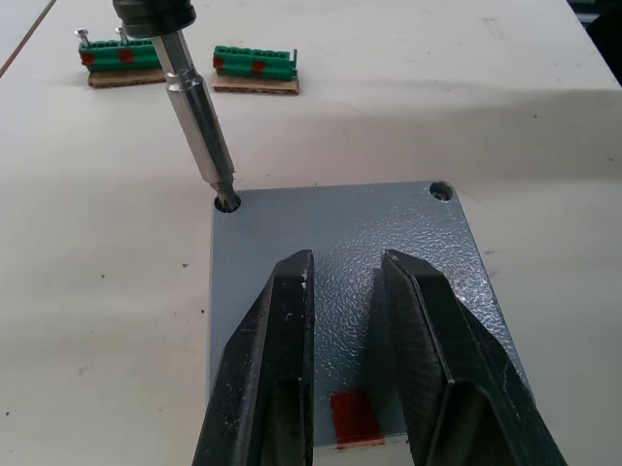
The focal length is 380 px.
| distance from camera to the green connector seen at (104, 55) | 20.8 cm |
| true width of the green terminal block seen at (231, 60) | 1.6 cm |
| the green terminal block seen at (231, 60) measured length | 4.7 cm |
